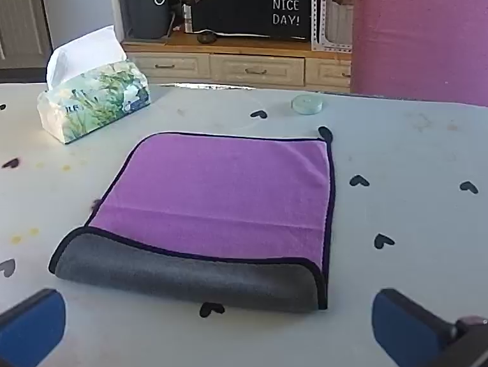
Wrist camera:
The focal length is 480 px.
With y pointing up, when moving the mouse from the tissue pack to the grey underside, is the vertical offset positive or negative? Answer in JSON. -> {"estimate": "negative"}
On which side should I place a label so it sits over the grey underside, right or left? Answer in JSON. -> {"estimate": "left"}
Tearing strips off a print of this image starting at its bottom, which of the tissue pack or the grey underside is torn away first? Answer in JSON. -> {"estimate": "the grey underside"}
